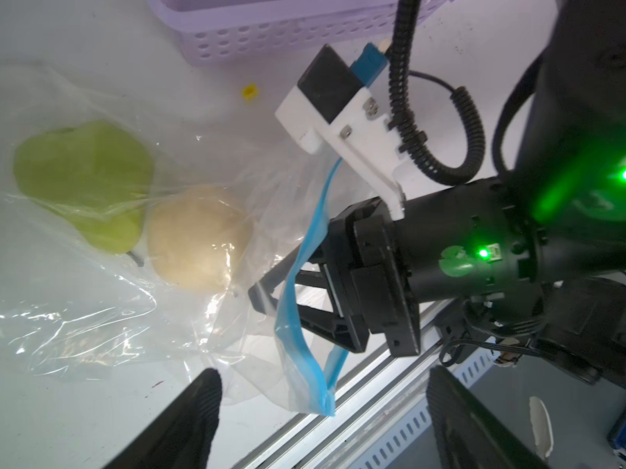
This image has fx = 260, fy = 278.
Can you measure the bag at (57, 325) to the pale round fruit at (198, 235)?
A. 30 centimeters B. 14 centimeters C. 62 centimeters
B. 14 centimeters

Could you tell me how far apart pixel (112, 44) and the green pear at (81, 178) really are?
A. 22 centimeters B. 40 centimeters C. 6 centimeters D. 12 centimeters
D. 12 centimeters

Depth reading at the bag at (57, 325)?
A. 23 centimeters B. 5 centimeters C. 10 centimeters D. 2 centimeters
A. 23 centimeters

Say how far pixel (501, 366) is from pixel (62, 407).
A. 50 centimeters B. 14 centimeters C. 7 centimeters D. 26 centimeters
A. 50 centimeters

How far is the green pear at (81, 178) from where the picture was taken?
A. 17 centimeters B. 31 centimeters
A. 17 centimeters

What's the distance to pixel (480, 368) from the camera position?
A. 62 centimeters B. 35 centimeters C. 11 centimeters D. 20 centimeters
B. 35 centimeters

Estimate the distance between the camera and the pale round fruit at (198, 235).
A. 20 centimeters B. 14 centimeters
A. 20 centimeters

